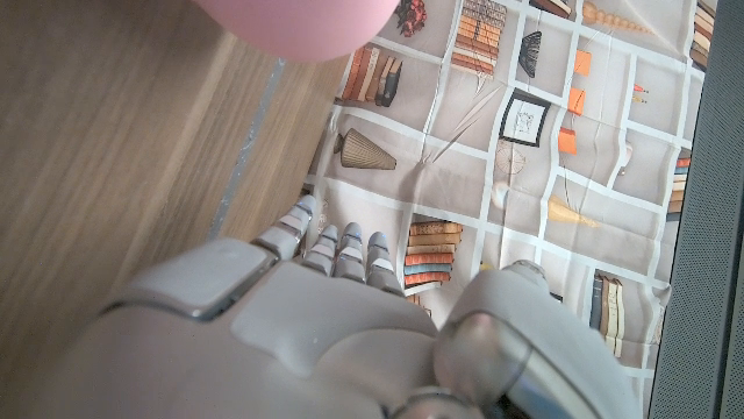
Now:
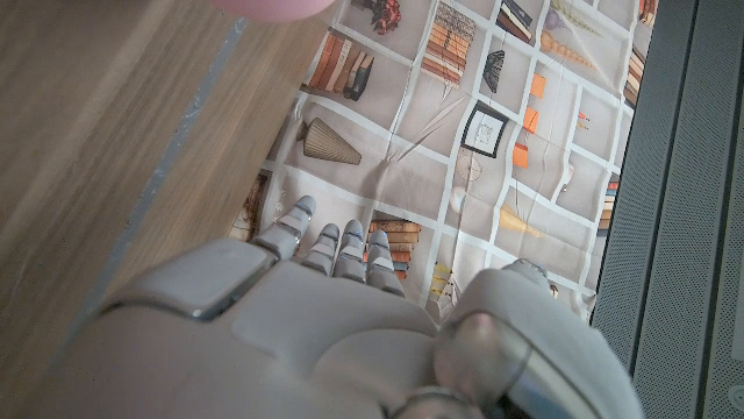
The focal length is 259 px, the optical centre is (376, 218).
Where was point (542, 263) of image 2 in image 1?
[600, 256]
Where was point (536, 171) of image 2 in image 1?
[587, 156]
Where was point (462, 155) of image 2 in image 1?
[501, 148]
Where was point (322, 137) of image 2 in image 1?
[357, 147]
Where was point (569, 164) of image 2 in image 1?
[625, 144]
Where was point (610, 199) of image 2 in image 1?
[681, 178]
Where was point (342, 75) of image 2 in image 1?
[372, 83]
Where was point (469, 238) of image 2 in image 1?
[515, 234]
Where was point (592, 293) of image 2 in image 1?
[665, 286]
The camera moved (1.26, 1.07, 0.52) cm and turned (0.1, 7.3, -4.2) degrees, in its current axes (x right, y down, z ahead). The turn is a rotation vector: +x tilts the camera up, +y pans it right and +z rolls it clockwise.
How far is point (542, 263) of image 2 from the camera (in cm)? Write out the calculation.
Match in image 1: (600, 256)
Lens distortion: small
With the camera's turn undone = (600, 256) rotated by (-0.1, -7.3, 4.2) degrees = (545, 267)
Parallax in y = 267 - 263 = 4 px, too small to triangulate
Estimated depth ≈ 65.1 cm
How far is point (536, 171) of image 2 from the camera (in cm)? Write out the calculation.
Match in image 1: (587, 156)
Lens distortion: small
With the camera's turn undone = (587, 156) rotated by (-0.1, -7.3, 4.2) degrees = (540, 175)
Parallax in x = 540 - 536 = 4 px, too small to triangulate
Estimated depth ≈ 65.1 cm
